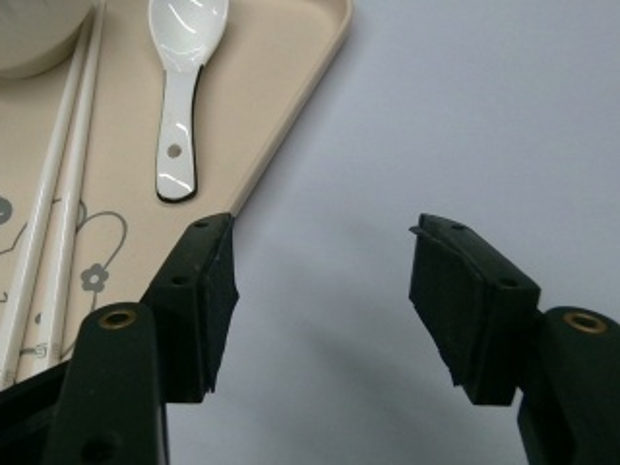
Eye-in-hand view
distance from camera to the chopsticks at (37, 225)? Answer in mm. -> Seen from the camera, the chopsticks at (37, 225) lies at a depth of 169 mm.
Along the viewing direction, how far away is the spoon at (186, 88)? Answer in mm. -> The spoon at (186, 88) has a depth from the camera of 187 mm.
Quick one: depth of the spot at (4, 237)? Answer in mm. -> The estimated depth of the spot at (4, 237) from the camera is 170 mm.
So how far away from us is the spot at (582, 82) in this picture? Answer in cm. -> From the viewpoint of this photo, the spot at (582, 82) is 18.8 cm away.
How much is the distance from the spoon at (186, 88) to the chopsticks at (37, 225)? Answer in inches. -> The distance separating the spoon at (186, 88) and the chopsticks at (37, 225) is roughly 3.4 in.
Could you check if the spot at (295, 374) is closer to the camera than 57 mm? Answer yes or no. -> no
